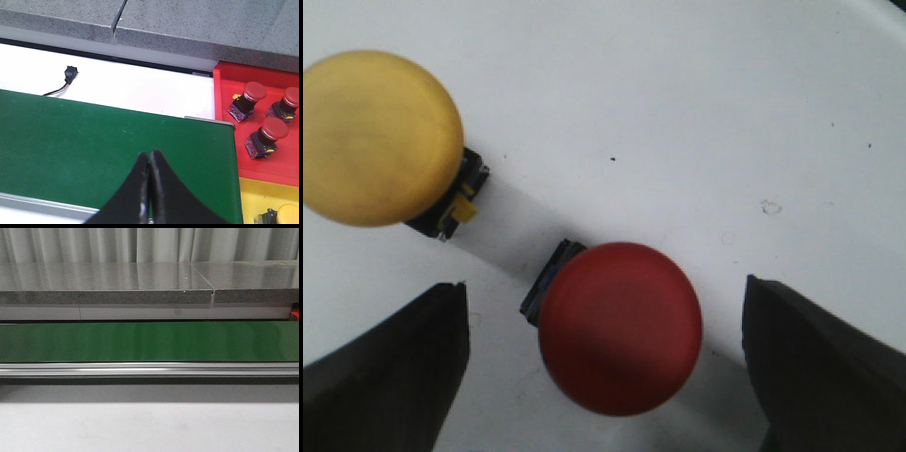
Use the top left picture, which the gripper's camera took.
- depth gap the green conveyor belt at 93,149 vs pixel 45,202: 1.6 in
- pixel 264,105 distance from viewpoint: 18.5 in
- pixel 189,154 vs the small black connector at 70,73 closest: pixel 189,154
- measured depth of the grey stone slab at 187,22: 18.5 in
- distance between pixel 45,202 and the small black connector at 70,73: 10.8 in
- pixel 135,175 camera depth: 3.4 in
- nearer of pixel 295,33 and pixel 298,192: pixel 298,192
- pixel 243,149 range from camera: 15.9 in
